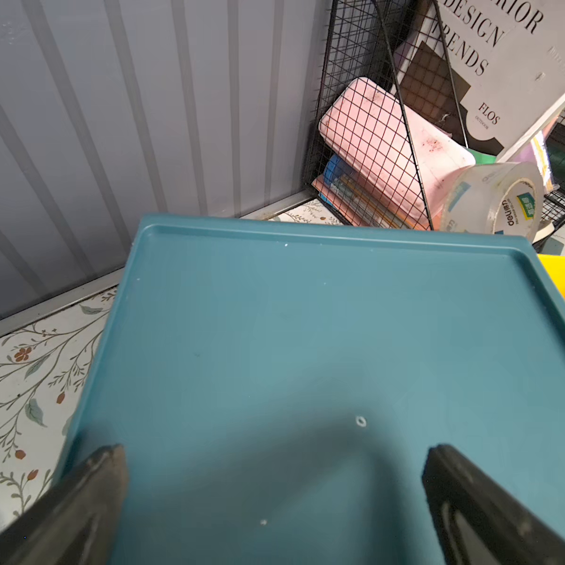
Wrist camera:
[request] Quick one: depth of the white book near 527,52 (cm)? Tell me briefly.
[reply] It's about 29.2 cm away.
[request] In the image from the wrist camera, what shift lines the gripper up on the white book near 527,52 (cm)? Tell me briefly.
[reply] I'd say 23.8 cm to the right and 13.4 cm up.
